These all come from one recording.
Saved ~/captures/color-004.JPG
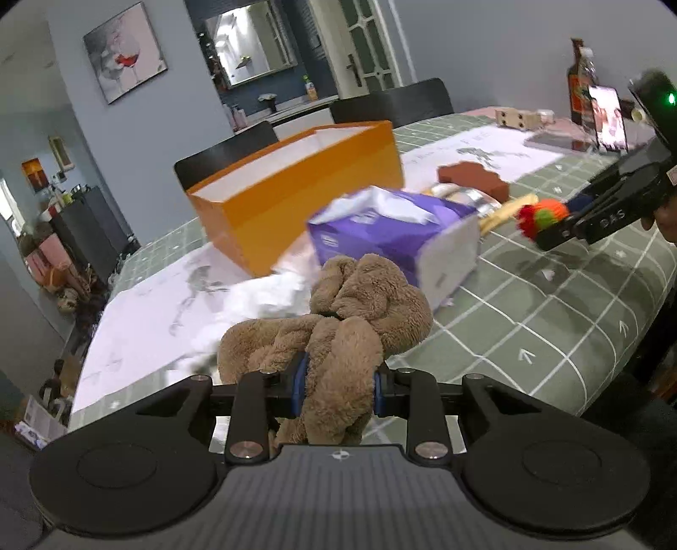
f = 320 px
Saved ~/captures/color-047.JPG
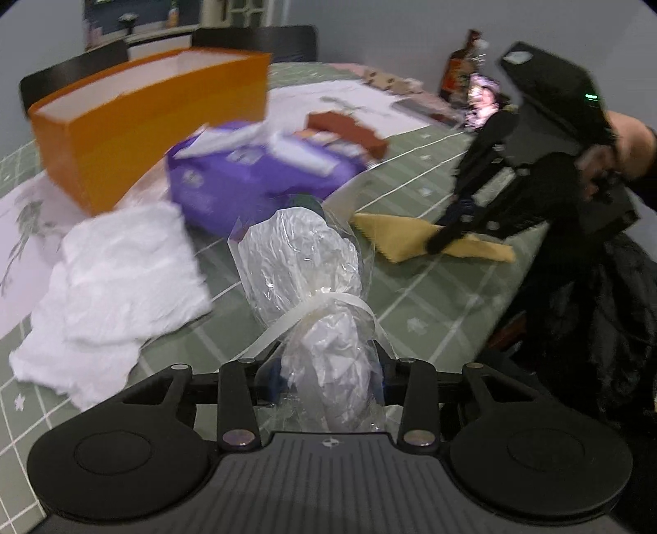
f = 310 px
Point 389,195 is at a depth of 34.8 centimeters.
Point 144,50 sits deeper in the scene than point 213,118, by 99.4 centimeters.
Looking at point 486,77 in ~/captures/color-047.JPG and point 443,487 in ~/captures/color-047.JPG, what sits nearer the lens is point 443,487 in ~/captures/color-047.JPG.
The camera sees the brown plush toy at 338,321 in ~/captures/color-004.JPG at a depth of 14.3 centimeters.
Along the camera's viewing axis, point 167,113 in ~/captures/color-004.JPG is 155.2 centimeters out.
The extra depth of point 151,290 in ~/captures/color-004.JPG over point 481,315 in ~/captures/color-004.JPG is 23.4 centimeters.
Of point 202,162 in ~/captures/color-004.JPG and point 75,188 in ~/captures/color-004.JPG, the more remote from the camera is point 75,188 in ~/captures/color-004.JPG.
